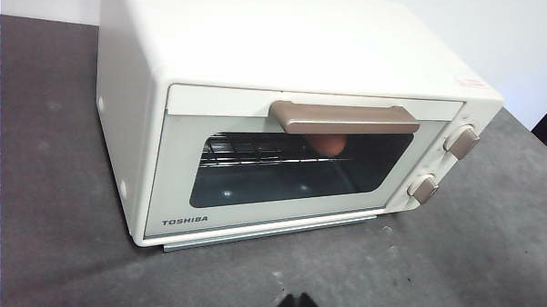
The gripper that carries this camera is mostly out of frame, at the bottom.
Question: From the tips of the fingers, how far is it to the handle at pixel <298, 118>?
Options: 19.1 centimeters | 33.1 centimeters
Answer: 19.1 centimeters

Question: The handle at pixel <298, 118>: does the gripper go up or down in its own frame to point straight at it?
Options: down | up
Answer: up

